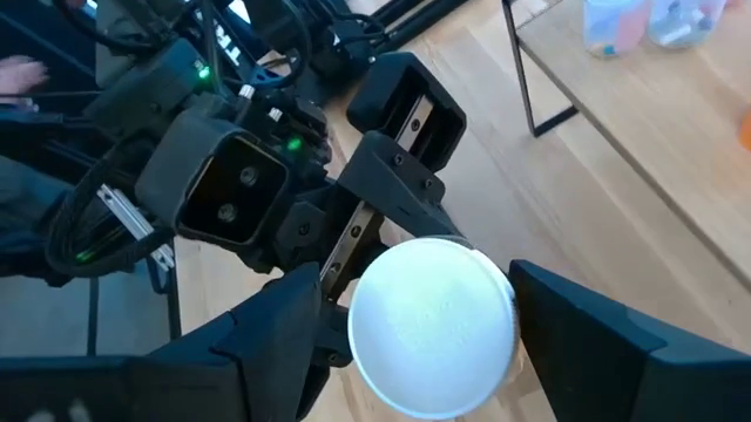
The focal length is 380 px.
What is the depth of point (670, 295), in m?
0.304
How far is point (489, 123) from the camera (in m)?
0.430
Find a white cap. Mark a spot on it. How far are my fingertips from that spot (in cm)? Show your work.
Where the fingertips would meet: pixel (420, 278), depth ≈ 10.9 cm
White cap: pixel (431, 324), depth ≈ 9.7 cm
Ahead = object depth − fingertip depth = 9.7 − 10.9 = -1.2 cm
Right of the fingertips ≈ 0.2 cm
Down from the fingertips ≈ 1.0 cm
Total distance = √(ahead² + right² + down²) = √((-1.2)² + 0.2² + 1.0²) = 1.6 cm
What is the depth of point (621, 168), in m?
0.353
